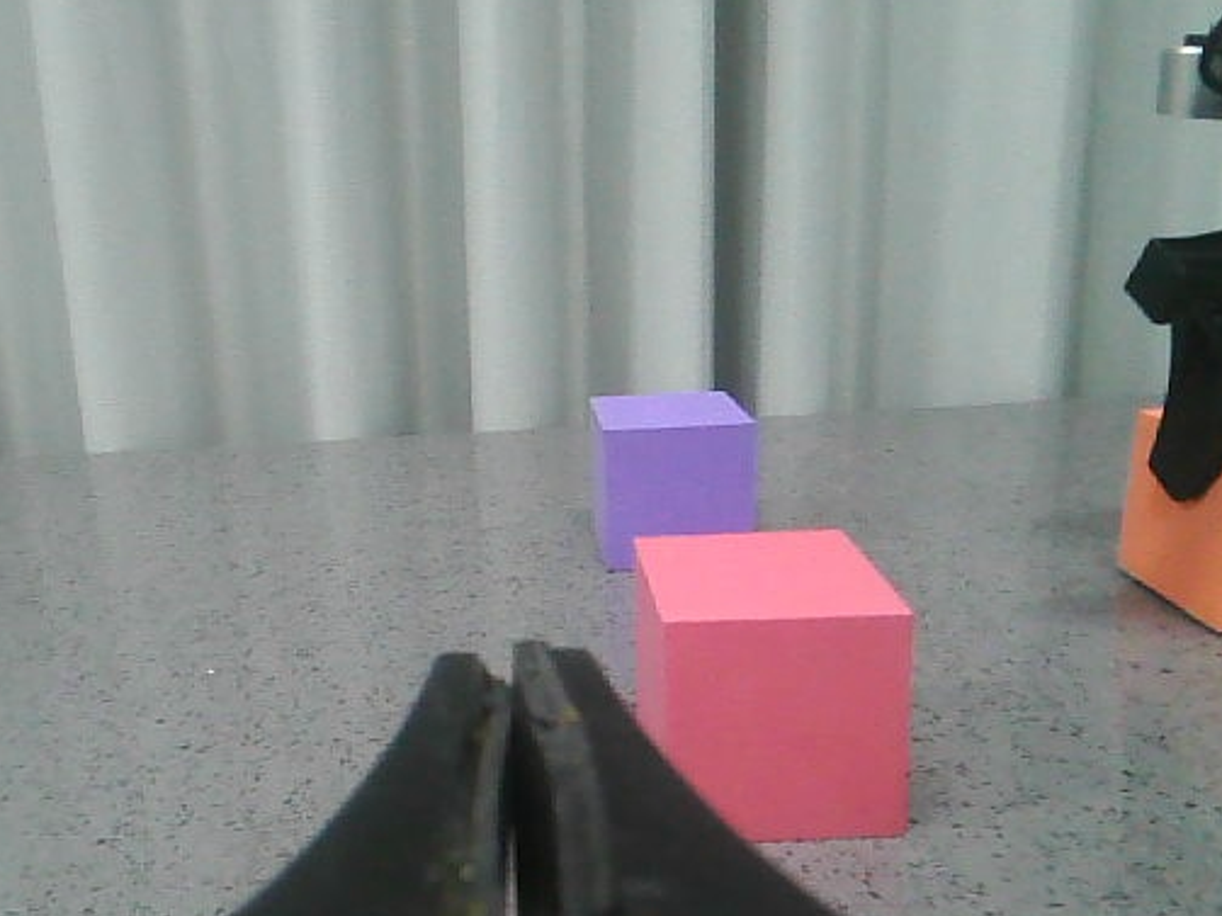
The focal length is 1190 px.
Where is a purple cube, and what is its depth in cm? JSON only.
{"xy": [674, 477], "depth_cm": 47.6}
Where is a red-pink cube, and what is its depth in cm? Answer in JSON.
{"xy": [773, 686], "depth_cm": 29.0}
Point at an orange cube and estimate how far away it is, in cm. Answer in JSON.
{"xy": [1211, 540], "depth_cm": 40.2}
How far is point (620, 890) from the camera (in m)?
0.07
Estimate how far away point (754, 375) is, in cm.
74.2
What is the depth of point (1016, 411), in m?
0.71
